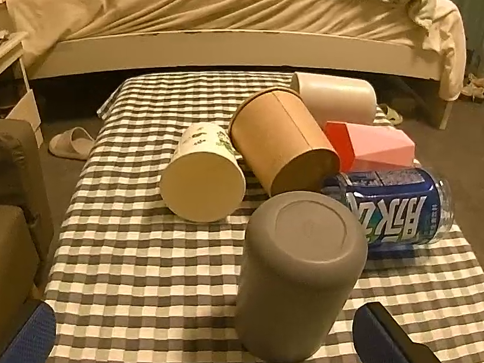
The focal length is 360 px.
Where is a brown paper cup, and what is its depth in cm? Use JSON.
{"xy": [285, 147], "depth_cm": 29.8}
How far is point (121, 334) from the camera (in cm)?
24.3
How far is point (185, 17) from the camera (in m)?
1.162
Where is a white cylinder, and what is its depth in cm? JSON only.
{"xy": [334, 98], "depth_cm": 39.2}
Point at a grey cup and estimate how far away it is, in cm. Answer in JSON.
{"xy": [295, 274], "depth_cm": 16.9}
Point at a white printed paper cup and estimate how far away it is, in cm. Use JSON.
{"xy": [205, 175], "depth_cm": 29.7}
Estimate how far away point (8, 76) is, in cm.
114.1
